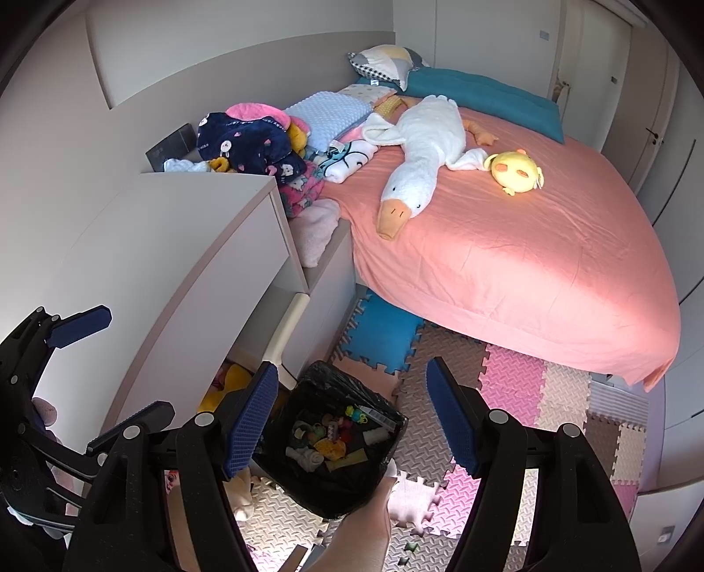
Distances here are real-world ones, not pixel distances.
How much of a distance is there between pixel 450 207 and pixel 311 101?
0.701m

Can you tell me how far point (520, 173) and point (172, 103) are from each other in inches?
44.42

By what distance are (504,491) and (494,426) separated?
0.086 feet

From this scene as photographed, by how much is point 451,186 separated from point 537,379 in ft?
2.670

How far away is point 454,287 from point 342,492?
731 mm

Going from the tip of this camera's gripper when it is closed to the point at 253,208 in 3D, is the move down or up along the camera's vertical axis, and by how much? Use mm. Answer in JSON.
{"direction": "up", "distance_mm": 164}

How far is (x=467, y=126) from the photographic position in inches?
40.11

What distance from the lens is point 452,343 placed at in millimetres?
991

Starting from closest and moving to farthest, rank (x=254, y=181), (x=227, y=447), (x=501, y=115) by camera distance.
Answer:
(x=227, y=447) → (x=254, y=181) → (x=501, y=115)

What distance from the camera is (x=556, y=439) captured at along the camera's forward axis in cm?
6.1

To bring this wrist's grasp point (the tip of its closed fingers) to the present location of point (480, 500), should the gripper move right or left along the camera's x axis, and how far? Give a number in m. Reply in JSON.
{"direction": "right", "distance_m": 0.029}

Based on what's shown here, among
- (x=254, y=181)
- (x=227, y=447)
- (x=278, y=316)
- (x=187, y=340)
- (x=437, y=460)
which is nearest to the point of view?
(x=227, y=447)

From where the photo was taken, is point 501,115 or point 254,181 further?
point 501,115

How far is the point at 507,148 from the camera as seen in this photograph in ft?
3.135

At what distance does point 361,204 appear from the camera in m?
0.757

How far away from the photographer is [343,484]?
70.7 centimetres

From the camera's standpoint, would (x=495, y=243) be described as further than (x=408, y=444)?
No

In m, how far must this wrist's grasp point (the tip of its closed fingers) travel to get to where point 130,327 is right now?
0.298

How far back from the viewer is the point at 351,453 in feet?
2.518

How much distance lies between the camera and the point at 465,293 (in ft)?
2.617

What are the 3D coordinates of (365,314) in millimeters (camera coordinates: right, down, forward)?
(56, 78, 1097)

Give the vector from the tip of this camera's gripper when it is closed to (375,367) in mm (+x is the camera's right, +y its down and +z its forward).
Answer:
(88, 231, 850)

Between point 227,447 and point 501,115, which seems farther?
point 501,115

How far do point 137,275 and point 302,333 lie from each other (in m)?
0.442

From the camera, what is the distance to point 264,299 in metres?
0.645

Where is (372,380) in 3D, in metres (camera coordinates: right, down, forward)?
(0.073, 0.311, 0.952)

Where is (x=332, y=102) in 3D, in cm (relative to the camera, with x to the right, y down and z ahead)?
(-7.8, -76.6, 87.1)
